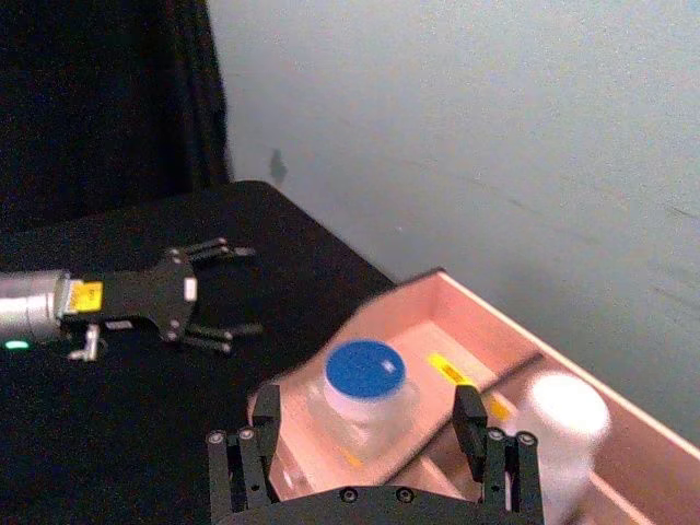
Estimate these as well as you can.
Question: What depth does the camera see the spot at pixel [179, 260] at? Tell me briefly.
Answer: Close to 0.366 m.

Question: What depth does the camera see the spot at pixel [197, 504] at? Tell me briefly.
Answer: Close to 0.338 m.

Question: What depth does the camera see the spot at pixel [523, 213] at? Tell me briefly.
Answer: Close to 0.393 m.

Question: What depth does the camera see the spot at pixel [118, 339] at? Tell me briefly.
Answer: Close to 0.484 m.

